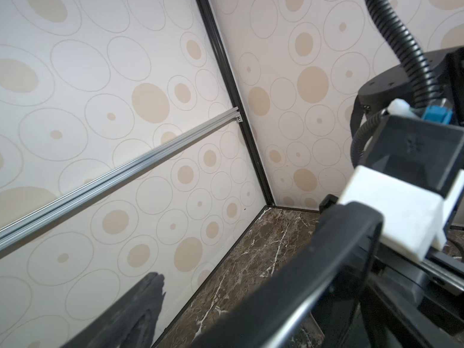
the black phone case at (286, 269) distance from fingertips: 5.2 centimeters
